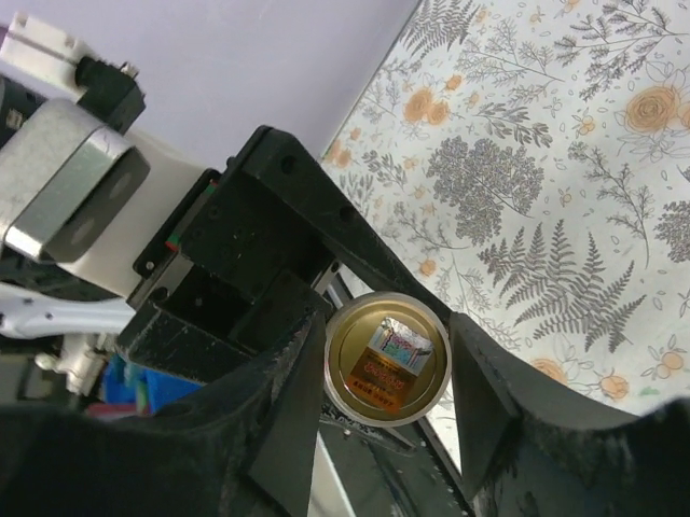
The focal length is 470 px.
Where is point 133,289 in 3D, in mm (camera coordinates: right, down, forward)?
(-81, 12, 188)

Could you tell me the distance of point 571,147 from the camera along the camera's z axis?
0.397m

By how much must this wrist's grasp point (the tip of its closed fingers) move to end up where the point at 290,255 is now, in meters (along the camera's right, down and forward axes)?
(-0.038, -0.021, 0.069)

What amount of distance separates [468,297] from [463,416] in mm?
339

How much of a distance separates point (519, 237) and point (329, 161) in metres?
0.358

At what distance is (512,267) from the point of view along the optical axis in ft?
1.360

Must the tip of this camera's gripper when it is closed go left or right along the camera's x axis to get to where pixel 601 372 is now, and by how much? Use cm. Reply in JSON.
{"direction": "right", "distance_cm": 18.0}

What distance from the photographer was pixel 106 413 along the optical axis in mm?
883

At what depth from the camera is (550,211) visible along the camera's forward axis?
0.398m

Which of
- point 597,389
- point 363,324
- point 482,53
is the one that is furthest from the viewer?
point 482,53

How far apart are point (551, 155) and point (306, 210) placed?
0.310m

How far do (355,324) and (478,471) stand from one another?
60mm

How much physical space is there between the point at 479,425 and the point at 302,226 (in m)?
0.135

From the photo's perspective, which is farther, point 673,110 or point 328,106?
point 328,106

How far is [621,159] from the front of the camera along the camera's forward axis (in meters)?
0.359

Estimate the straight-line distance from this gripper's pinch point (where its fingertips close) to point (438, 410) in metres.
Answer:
0.328

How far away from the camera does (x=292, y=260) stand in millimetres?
219

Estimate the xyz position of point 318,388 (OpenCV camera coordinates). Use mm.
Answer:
(-7, 36, 130)

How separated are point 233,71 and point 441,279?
0.435 metres

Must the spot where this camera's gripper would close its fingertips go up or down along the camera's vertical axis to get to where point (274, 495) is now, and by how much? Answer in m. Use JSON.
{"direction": "down", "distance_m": 0.023}

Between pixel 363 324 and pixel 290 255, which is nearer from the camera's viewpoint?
pixel 363 324

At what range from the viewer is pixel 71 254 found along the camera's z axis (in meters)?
0.159

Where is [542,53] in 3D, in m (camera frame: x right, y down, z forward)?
(0.196, -0.204, 0.445)

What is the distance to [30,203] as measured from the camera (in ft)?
0.430

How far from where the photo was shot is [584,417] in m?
0.064

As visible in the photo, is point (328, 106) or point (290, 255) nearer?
point (290, 255)

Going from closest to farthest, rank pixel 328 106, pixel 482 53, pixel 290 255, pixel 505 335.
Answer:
pixel 290 255, pixel 505 335, pixel 482 53, pixel 328 106
